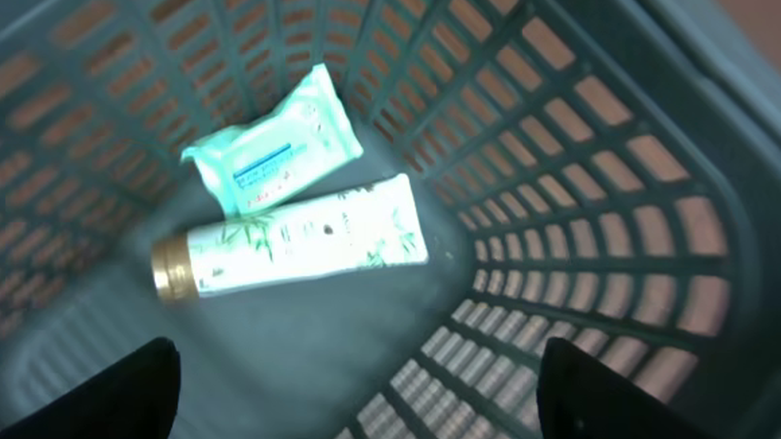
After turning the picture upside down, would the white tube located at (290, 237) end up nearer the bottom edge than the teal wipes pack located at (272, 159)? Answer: no
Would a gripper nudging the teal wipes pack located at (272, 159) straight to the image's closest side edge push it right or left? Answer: left
